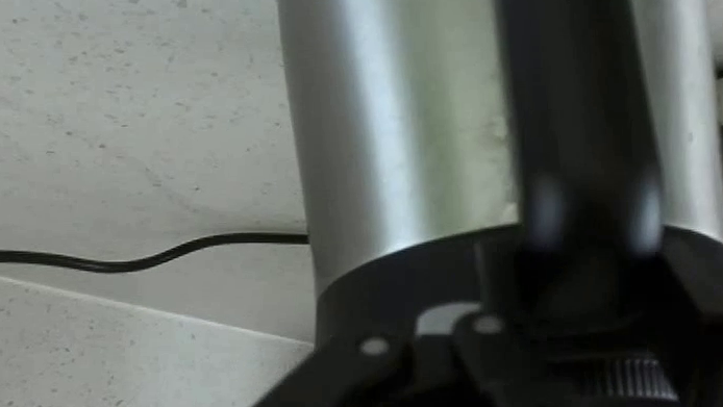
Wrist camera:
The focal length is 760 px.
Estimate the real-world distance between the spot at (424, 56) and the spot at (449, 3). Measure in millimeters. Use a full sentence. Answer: The estimated distance from the spot at (449, 3) to the spot at (424, 56) is 15 mm.
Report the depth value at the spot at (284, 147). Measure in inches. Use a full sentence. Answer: The estimated depth of the spot at (284, 147) from the camera is 16.7 in.
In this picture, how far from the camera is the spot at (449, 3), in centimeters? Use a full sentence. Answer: Relative to the camera, the spot at (449, 3) sits at a depth of 17.9 cm.
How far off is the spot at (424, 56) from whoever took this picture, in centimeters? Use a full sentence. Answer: Looking through the camera, the spot at (424, 56) is about 17.7 cm away.
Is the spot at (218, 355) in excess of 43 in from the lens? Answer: no
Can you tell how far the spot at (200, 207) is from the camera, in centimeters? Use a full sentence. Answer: The spot at (200, 207) sits 49.3 cm from the camera.
